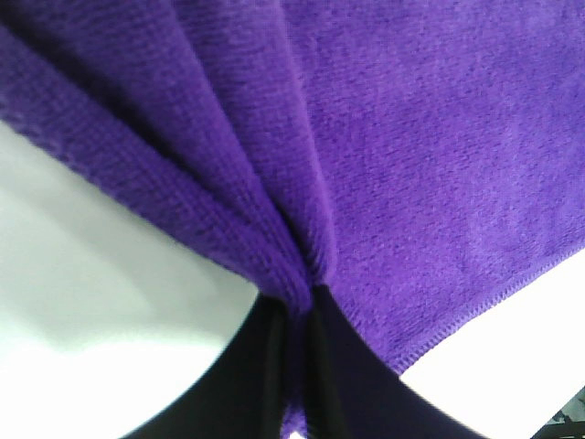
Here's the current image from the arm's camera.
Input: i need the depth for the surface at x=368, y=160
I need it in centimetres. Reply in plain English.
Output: The surface at x=368, y=160 is at a depth of 13.0 cm.
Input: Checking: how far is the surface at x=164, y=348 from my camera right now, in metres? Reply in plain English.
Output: The depth of the surface at x=164, y=348 is 0.110 m.
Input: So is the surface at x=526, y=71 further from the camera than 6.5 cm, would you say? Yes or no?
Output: yes
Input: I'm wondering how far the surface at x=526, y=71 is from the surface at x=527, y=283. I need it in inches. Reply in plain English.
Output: Measured point to point, the surface at x=527, y=283 and the surface at x=526, y=71 are 3.3 in apart.
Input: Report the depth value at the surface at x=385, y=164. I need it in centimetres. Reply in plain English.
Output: The surface at x=385, y=164 is at a depth of 13.2 cm.
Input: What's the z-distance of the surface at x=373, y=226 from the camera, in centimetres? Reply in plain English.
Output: Along the camera's viewing axis, the surface at x=373, y=226 is 13.6 cm out.
